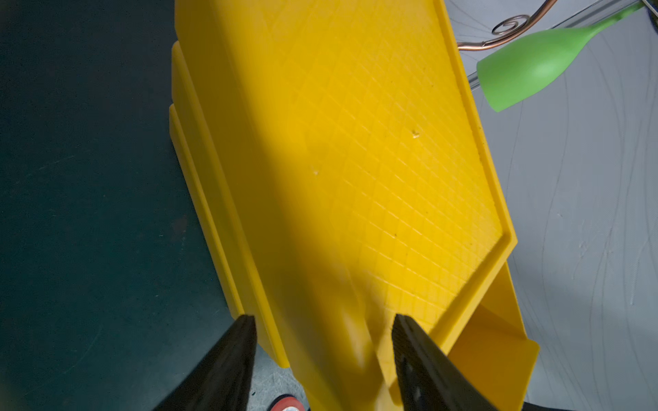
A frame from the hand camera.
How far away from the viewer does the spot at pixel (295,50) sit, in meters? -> 0.091 m.
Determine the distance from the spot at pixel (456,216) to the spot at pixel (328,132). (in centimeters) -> 10.0 cm.
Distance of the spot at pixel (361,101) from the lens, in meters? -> 0.109 m.
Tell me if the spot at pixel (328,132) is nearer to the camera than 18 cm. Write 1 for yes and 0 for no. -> 1
